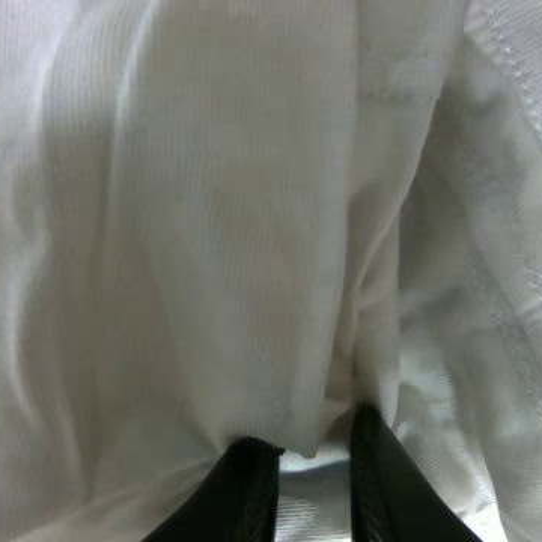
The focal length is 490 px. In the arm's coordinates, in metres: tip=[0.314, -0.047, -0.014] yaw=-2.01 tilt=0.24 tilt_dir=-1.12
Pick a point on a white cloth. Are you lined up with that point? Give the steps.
White cloth: pixel (223, 217)
Spot straight below the gripper: (313, 447)
Error right in the image ~ -0.015 m
Error up in the image ~ 0.046 m
Image right, in the arm's axes = (cos(yaw), sin(yaw)) = (cos(-2.01), sin(-2.01)) = (-0.425, -0.905)
Image up, in the arm's axes = (-sin(yaw), cos(yaw)) = (0.905, -0.425)
Move = error right * image right + error up * image up = -0.015 * (-0.425, -0.905) + 0.046 * (0.905, -0.425) = (0.048, -0.006) m
Goal = tip + move = (0.314, -0.047) + (0.048, -0.006) = (0.362, -0.053) m
Length of the move = sqrt(0.048**2 + (-0.006)**2) = 0.048 m
Lined up (within 0.02 m)? 0.048 >= 0.02, so no
